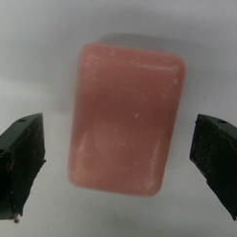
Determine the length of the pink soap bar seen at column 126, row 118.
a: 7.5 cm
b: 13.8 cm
a
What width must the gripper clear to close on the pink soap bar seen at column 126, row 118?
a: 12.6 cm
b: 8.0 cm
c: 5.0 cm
c
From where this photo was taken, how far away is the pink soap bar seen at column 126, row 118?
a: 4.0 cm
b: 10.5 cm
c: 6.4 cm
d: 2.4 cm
b
